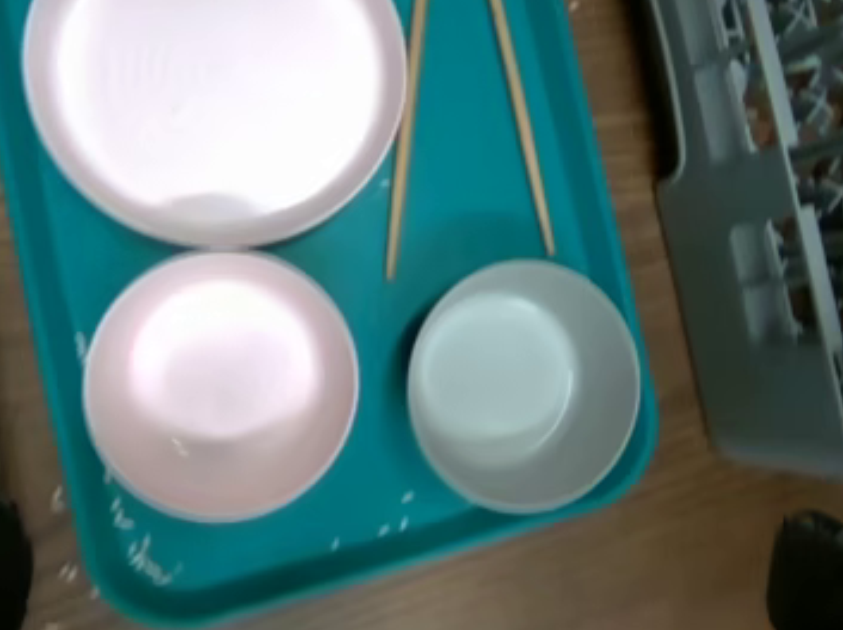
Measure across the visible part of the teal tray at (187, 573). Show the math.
Actual span ~ 26.3 cm
Edge pixels: (18, 247), (513, 134)
Span in pixels = sqrt((513 - 18)**2 + (247 - 134)**2) = 508 px
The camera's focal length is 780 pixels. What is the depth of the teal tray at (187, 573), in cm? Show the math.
Distance = focal length * actual span / span in pixels = 780 * 26.3 / 508 = 40.4 cm
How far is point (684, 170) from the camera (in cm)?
42.8
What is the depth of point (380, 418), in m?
0.41
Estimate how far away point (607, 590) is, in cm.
42.9
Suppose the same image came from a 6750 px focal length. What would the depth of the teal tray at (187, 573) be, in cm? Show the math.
Distance = focal length * actual span / span in pixels = 6750 * 26.3 / 508 = 349.5 cm
